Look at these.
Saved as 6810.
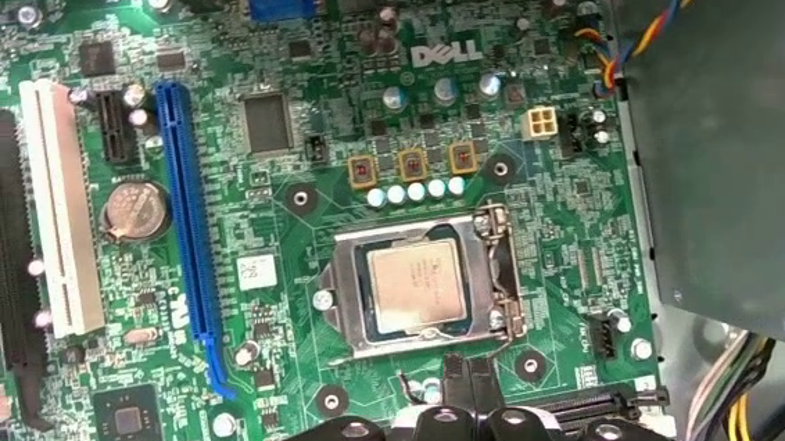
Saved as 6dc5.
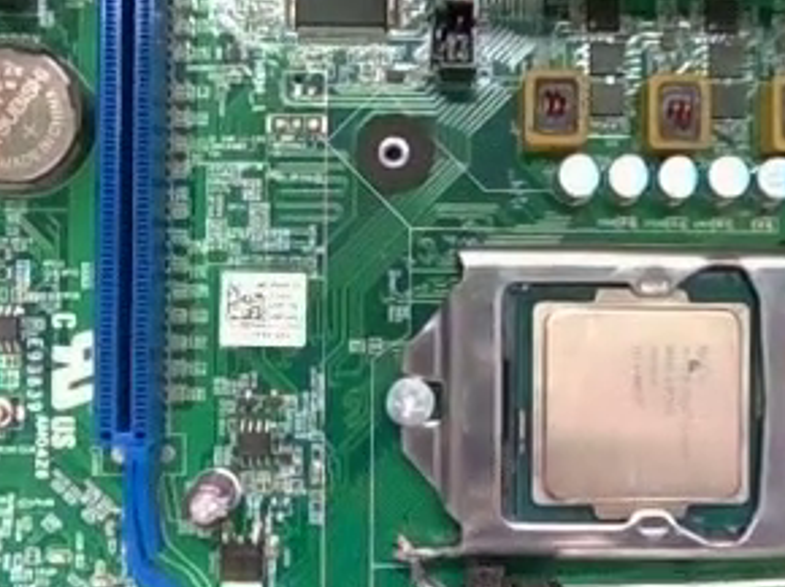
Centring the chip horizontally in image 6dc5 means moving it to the left.
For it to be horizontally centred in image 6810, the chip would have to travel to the right.
